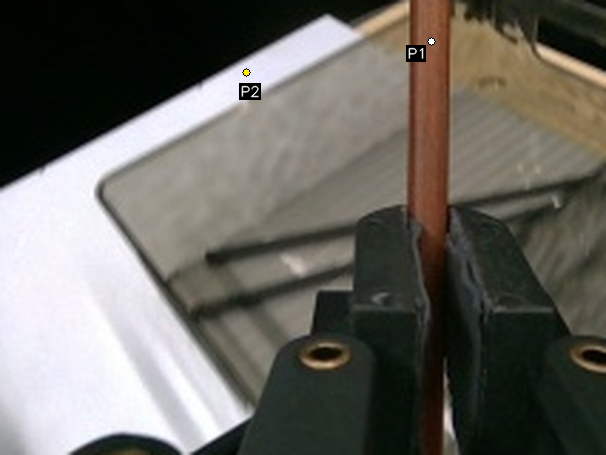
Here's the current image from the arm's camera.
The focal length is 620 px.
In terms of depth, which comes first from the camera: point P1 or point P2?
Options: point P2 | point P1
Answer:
point P1
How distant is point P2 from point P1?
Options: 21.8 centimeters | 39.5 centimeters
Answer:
39.5 centimeters
